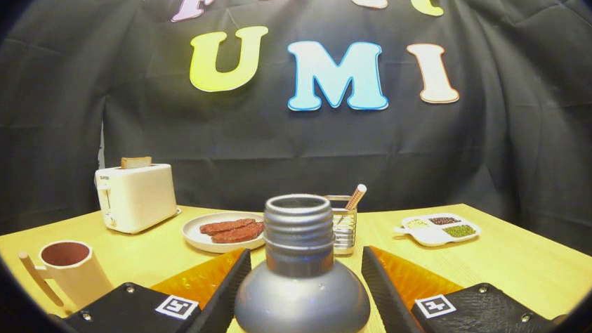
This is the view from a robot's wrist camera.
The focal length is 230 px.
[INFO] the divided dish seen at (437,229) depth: 39.6cm
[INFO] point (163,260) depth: 29.7cm
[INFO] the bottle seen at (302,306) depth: 8.0cm
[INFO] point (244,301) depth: 9.1cm
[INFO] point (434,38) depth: 66.4cm
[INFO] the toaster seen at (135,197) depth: 41.3cm
